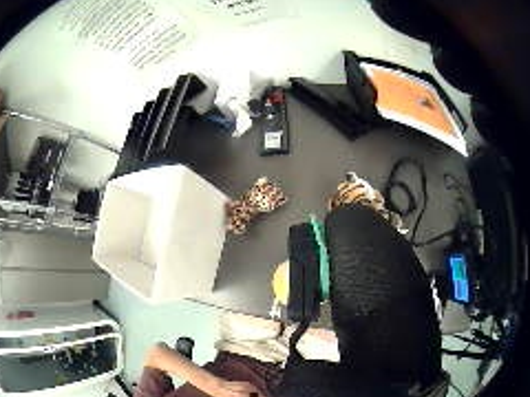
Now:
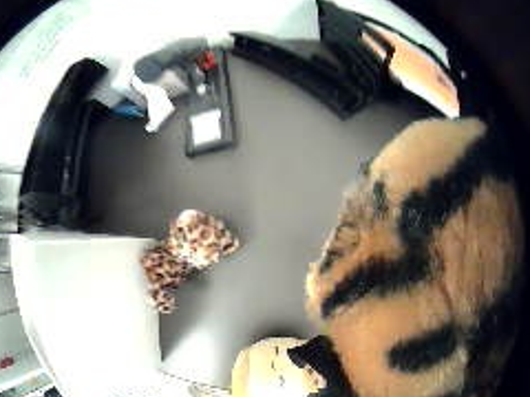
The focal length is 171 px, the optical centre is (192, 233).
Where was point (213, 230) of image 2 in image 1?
[275, 188]
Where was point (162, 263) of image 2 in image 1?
[239, 204]
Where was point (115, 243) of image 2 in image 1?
[215, 188]
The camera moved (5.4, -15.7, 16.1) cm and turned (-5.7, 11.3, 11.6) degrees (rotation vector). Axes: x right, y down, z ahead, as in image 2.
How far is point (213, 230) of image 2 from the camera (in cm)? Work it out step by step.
Match in image 1: (275, 188)
Lens distortion: too large to triangulate
Depth ~ 19.7 cm
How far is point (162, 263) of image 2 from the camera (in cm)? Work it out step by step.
Match in image 1: (239, 204)
Lens distortion: small
Corrected for the turn = (239, 204) rotated by (5.7, -11.3, -11.6) degrees = (197, 182)
Shift in y = 182 - 263 = -81 px
Pixels from centre = 182 - 233 = -51 px
Depth = (focal length * move down - pixels from centre * move ahead) / shift = (171 * (-15.7) - (-51) * 16.1) / (-81) = (-2684.7 - (-821.1)) / (-81) = -1863.6 / (-81) = 23.0 cm
